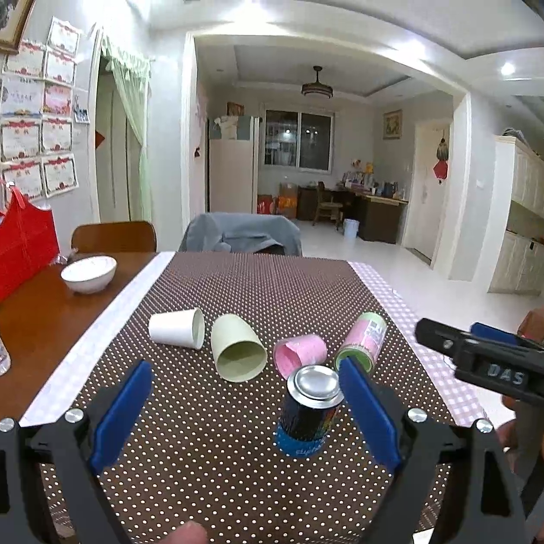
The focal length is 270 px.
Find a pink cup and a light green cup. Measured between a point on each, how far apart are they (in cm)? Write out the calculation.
Pink cup: at (299, 354), depth ≈ 38.0 cm
Light green cup: at (237, 354), depth ≈ 43.8 cm
Offset in the image plane ≈ 9.4 cm
Depth offset = 43.8 − 38.0 = 5.8 cm
Distance = √(offset in the image plane² + depth offset²) = √(9.4² + 5.8²) = 11.0 cm
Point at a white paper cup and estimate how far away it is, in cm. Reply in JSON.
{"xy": [177, 328], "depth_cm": 43.9}
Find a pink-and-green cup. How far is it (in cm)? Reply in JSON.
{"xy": [362, 340], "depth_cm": 39.2}
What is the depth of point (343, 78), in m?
3.04
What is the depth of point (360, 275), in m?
0.79
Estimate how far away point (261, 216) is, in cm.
112.8
